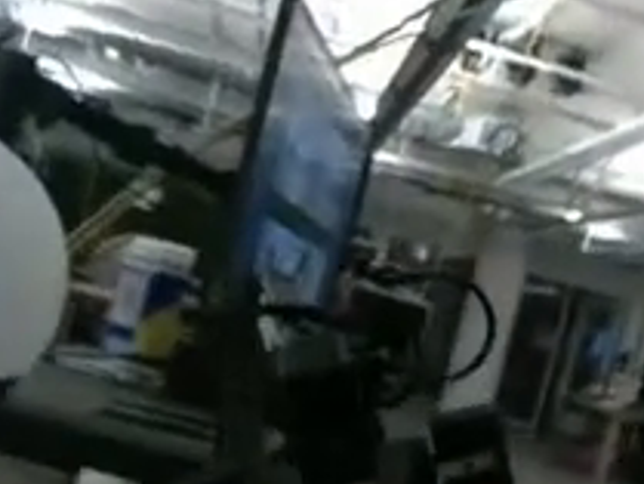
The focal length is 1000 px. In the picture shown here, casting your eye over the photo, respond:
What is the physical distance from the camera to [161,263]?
5.072 feet

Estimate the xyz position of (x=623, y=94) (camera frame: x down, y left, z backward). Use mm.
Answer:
(-700, -1446, -4777)

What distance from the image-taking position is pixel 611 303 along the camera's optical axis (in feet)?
15.570

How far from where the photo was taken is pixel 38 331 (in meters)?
0.634

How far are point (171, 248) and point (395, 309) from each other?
1.021m

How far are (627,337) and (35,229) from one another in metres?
4.412

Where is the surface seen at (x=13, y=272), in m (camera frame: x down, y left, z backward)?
(0.020, 0.185, -0.627)

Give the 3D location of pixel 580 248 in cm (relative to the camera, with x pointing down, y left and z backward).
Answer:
(3.1, -126.3, -480.5)

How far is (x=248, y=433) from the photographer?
56.2 centimetres

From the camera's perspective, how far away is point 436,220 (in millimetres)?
4967

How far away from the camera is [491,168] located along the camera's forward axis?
4.911 m

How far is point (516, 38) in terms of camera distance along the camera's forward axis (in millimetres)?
4899

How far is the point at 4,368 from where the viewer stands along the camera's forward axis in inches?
24.11

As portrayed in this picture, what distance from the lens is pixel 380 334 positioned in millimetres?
565
